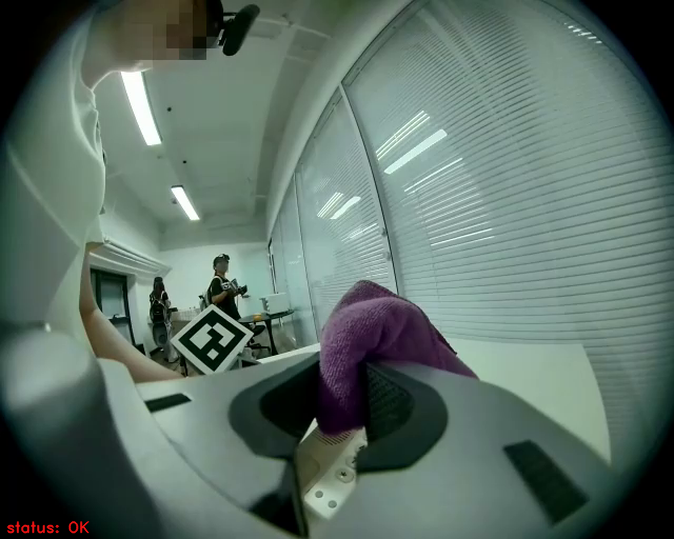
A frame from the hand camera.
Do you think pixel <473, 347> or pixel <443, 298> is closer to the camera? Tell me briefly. The nearer one is pixel <473, 347>.
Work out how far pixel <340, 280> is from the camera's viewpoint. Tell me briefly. It's 1073 millimetres away.
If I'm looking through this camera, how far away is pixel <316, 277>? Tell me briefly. I'd estimate 1446 millimetres.
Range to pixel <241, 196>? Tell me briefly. 3480 millimetres or so.
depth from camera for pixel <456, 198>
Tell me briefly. I'd estimate 408 millimetres.
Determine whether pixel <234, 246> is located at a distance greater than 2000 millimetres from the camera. yes
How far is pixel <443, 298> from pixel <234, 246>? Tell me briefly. Straight line: 4957 millimetres.
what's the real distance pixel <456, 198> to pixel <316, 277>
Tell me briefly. Roughly 1222 millimetres.
